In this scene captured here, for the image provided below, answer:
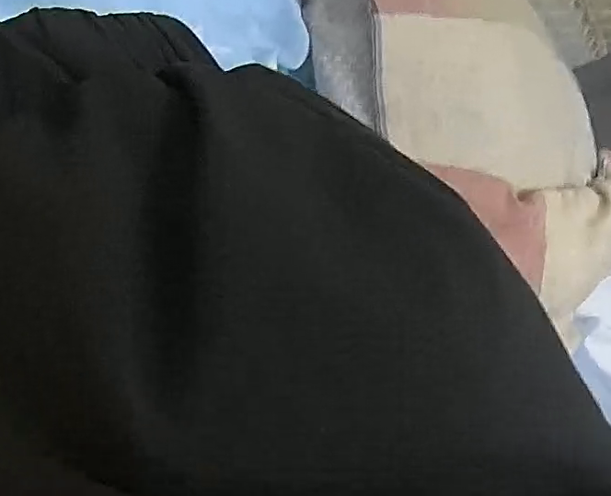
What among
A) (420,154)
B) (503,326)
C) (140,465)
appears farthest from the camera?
(420,154)

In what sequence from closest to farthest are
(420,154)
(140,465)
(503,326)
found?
(140,465)
(503,326)
(420,154)

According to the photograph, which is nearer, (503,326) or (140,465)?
(140,465)

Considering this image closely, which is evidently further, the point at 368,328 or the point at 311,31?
the point at 311,31

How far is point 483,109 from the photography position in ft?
0.951

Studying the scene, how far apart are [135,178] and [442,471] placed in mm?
67

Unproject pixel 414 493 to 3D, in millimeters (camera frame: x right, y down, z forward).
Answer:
(16, 37, 79)

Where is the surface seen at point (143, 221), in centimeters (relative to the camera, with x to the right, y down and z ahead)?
(-2.5, -0.5, 8.5)

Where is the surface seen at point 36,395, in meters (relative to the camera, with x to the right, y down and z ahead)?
(-0.039, 0.019, 0.073)

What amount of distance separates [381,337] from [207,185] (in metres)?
0.036

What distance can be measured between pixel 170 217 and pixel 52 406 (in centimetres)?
3.3

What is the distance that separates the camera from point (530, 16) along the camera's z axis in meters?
0.373

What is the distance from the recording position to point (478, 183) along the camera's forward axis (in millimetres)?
275

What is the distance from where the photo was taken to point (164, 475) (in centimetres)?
7.2

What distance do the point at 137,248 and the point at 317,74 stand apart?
0.213 metres

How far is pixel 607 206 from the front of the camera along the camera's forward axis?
398 mm

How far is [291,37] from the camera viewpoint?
264mm

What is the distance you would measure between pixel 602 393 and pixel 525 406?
19.13 inches

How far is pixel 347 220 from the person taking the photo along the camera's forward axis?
9.4 centimetres

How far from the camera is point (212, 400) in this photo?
0.077m

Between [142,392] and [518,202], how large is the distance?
0.830 ft

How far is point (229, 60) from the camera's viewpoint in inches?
8.61

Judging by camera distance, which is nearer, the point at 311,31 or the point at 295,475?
the point at 295,475
